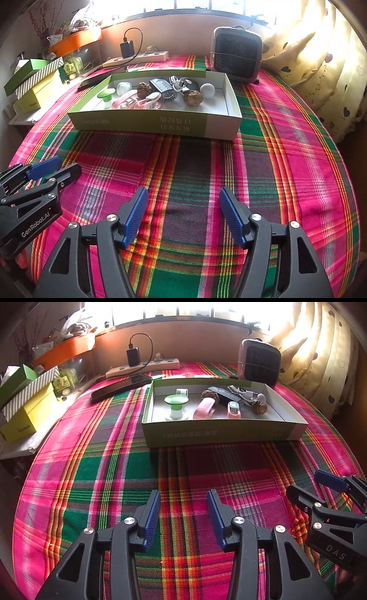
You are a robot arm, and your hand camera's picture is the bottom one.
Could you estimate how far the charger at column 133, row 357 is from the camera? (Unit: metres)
0.366 metres
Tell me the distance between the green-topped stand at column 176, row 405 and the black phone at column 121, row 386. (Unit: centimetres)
20.8 centimetres
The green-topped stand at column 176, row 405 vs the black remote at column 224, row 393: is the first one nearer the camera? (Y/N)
Y
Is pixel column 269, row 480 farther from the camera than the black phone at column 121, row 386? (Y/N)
N
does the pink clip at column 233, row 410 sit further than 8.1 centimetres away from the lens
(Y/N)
Y
